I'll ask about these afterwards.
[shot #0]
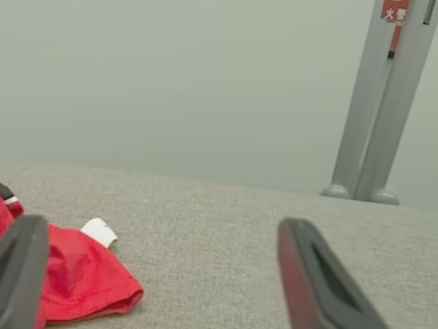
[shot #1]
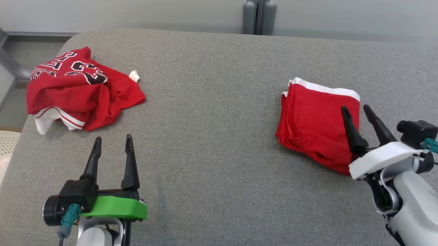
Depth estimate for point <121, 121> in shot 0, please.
~76.5 centimetres

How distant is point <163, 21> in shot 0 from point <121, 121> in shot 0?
~14.6 centimetres

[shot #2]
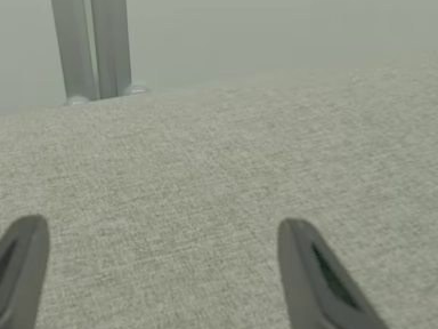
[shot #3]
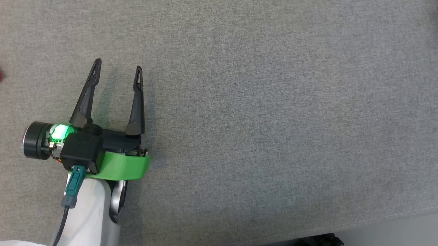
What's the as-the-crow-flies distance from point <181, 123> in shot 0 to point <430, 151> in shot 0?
~33.3 centimetres

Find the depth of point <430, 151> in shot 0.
~78.6 centimetres

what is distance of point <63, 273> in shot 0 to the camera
~28.9 centimetres

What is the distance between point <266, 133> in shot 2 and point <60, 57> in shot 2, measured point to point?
~39.7 centimetres

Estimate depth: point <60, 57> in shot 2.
~58.1 centimetres

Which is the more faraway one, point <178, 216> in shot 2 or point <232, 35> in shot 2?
point <232, 35> in shot 2

